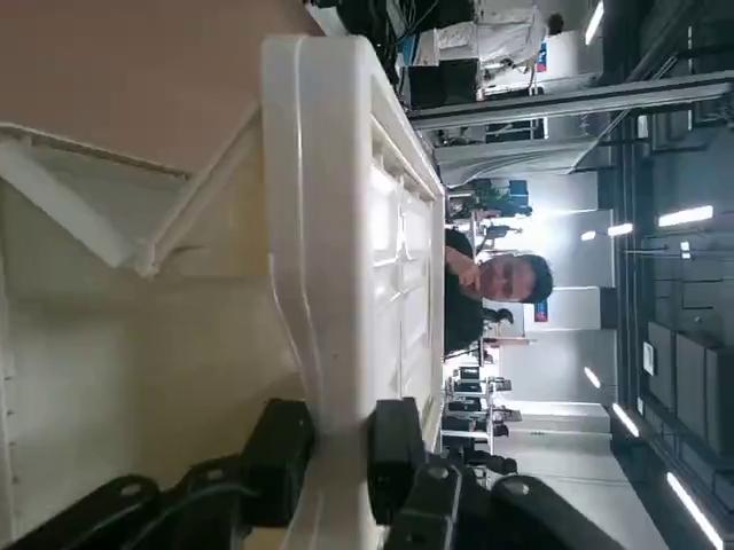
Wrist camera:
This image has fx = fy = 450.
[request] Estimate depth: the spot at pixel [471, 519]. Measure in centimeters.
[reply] 9.5cm
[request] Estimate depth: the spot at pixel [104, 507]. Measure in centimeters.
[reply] 8.6cm
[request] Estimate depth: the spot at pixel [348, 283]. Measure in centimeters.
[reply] 11.9cm
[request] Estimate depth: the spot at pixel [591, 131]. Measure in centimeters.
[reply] 613.9cm
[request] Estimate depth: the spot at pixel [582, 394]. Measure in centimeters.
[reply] 634.3cm
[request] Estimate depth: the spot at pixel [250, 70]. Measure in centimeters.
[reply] 44.8cm
